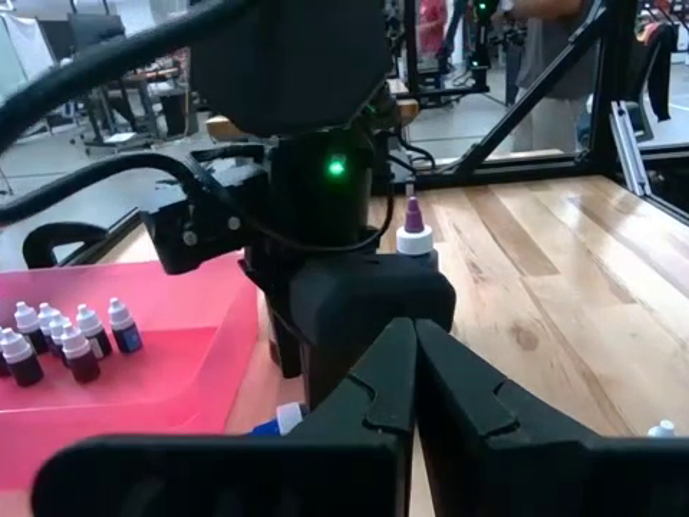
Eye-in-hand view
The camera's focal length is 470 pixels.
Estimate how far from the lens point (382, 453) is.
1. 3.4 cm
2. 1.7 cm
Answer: 1.
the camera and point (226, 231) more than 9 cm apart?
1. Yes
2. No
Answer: 1.
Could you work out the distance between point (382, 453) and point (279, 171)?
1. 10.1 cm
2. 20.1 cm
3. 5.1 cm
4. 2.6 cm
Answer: 2.
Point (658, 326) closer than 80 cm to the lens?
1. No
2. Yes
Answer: 2.
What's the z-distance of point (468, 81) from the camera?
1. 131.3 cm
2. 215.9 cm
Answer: 2.
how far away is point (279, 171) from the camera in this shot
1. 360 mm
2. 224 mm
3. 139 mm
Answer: 2.
